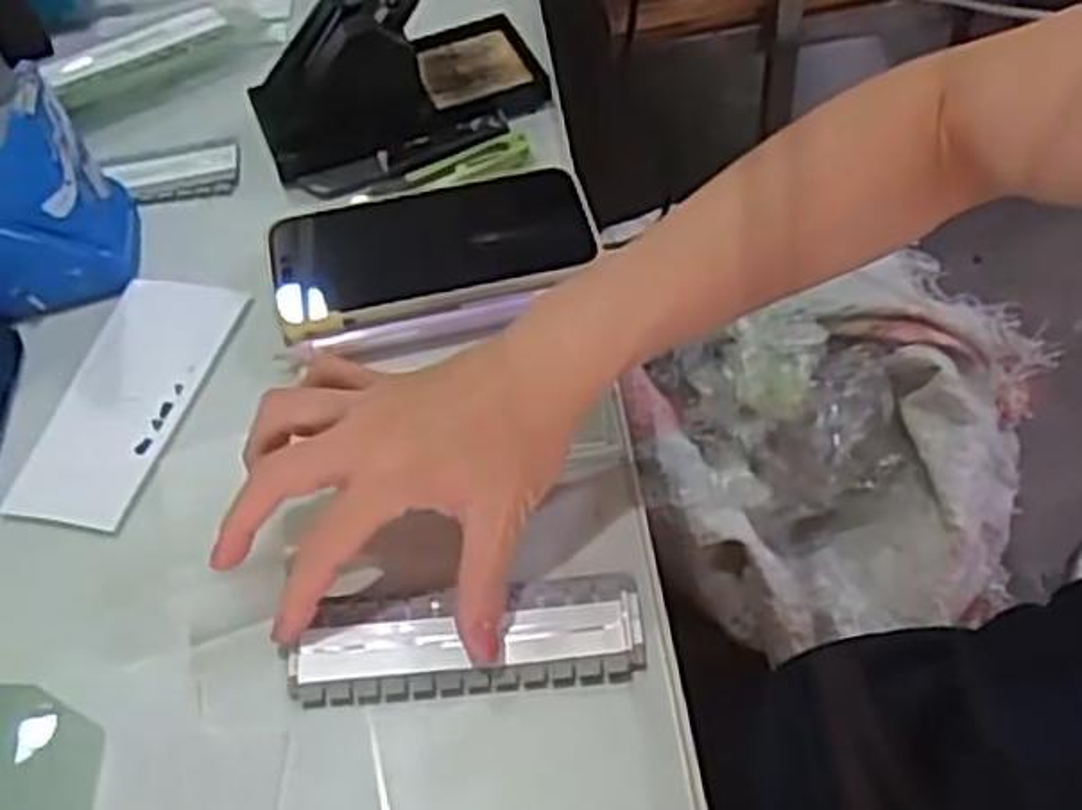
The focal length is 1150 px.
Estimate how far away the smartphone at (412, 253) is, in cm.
57.2
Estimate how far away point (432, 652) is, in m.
0.44
